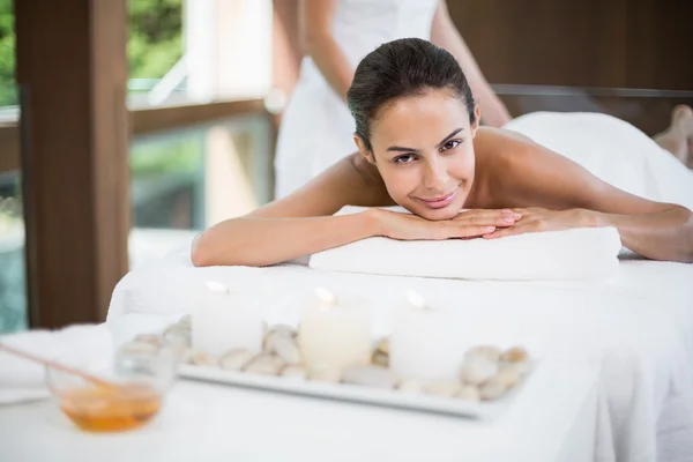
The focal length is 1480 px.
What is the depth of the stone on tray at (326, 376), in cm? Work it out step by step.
Endpoints: (307, 372), (341, 376)
Physical span ≈ 3.1 cm
Span in the image = √((341 − 307)² + (376 − 372)²) = 34 px
Depth = focal length × physical span ÷ span in the image = 1480 × 3.1 ÷ 34 = 134.9 cm
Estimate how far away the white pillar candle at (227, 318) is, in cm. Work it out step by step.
Endpoints: (218, 281), (218, 355)
Physical span ≈ 7.1 cm
Span in the image = 355 − 281 = 74 px
Depth = focal length × physical span ÷ span in the image = 1480 × 7.1 ÷ 74 = 142.0 cm
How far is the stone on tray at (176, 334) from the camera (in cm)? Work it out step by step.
Endpoints: (162, 332), (190, 339)
Physical span ≈ 2.9 cm
Span in the image = √((190 − 162)² + (339 − 332)²) = 29 px
Depth = focal length × physical span ÷ span in the image = 1480 × 2.9 ÷ 29 = 148.0 cm
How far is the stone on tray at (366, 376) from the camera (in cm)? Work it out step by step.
Endpoints: (343, 371), (398, 380)
Physical span ≈ 5.0 cm
Span in the image = √((398 − 343)² + (380 − 371)²) = 56 px
Depth = focal length × physical span ÷ span in the image = 1480 × 5.0 ÷ 56 = 132.1 cm
